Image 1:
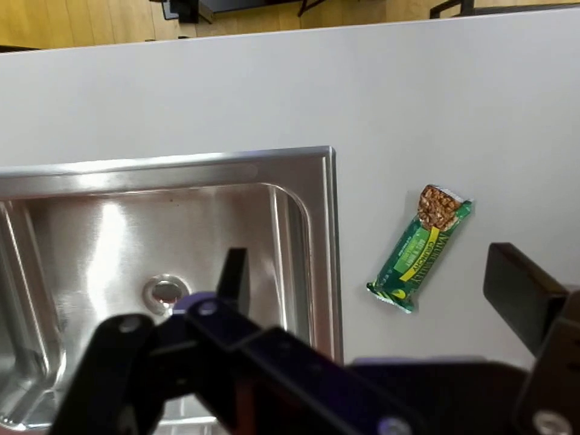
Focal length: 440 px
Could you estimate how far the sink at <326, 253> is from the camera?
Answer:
About 481mm.
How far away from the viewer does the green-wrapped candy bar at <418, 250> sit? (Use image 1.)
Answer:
About 450mm.
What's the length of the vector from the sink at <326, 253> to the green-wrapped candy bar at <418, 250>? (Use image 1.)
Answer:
About 97mm.
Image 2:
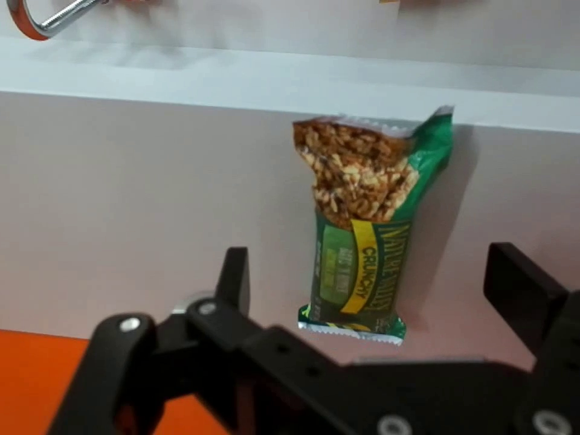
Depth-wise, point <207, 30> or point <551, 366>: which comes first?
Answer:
Point <551, 366>.
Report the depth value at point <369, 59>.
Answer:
About 664mm.
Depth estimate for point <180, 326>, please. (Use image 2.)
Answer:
About 114mm.
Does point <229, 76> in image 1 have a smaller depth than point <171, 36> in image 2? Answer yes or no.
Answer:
Yes.
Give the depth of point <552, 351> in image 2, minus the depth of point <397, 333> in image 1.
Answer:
-425mm.
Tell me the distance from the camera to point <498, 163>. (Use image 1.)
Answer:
About 448mm.
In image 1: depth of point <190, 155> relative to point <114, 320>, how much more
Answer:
About 346mm.
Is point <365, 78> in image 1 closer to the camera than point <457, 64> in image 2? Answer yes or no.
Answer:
Yes.
